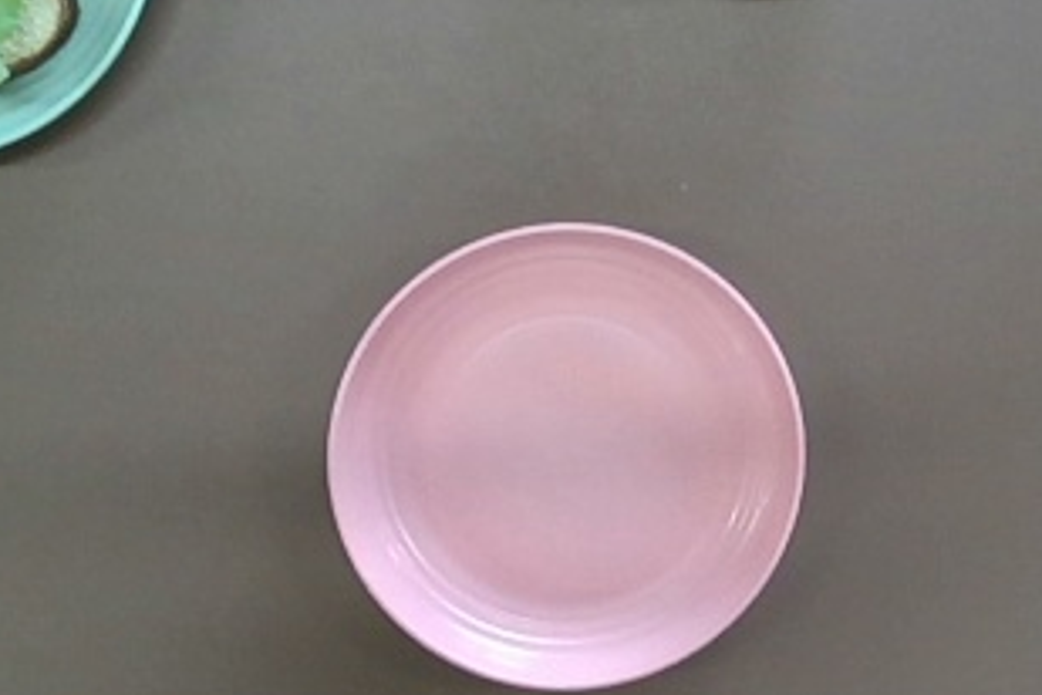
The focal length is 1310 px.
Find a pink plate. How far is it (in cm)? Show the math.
Position in the image: (568, 433)
Edge pixels: (400, 623), (731, 291)
Span in the image = √((731 - 400)² + (623 - 291)²) = 469 px
True span ≈ 19.7 cm
Depth = focal length × true span / span in the image = 1310 × 19.7 / 469 = 55.0 cm
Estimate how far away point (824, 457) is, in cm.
57.9
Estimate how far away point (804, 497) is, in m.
0.581
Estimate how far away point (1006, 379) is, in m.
0.580
